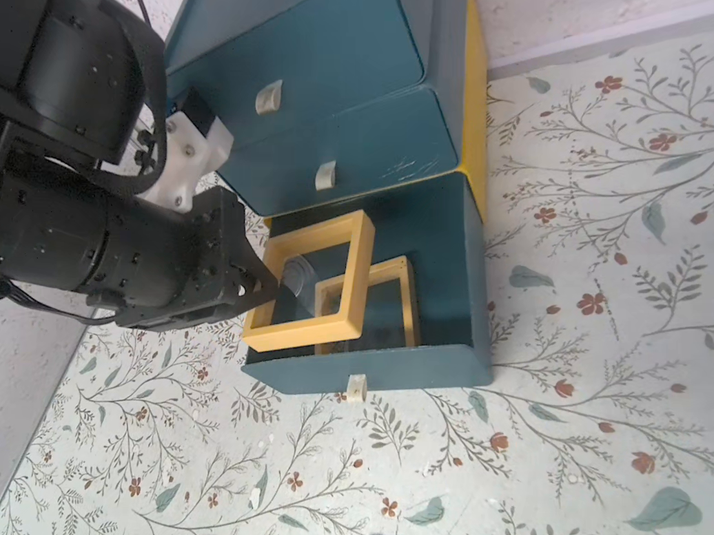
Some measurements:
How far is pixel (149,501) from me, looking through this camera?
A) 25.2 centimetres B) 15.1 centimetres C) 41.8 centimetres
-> C)
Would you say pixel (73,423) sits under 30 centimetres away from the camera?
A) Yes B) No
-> B)
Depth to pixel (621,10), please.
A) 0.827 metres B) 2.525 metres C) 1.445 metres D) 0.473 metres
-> D)
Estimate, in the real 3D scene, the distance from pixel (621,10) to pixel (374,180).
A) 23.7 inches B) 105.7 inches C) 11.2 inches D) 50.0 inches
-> C)
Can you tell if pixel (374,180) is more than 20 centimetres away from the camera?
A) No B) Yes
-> B)
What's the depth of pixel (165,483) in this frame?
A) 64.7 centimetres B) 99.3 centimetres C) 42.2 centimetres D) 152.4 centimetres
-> C)
